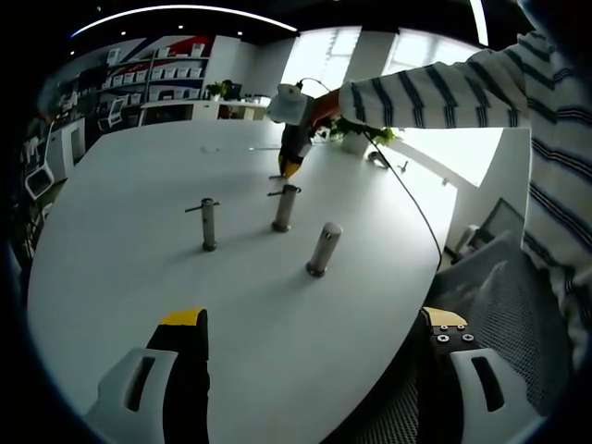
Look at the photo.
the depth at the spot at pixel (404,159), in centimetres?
approx. 146.8 centimetres
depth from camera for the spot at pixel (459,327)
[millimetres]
approx. 72 millimetres
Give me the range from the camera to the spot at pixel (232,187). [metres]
approx. 0.335 metres
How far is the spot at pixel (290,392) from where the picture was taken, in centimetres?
approx. 11.3 centimetres
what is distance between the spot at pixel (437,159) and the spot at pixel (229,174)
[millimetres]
approx. 2431 millimetres
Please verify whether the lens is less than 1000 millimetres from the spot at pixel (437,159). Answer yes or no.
no
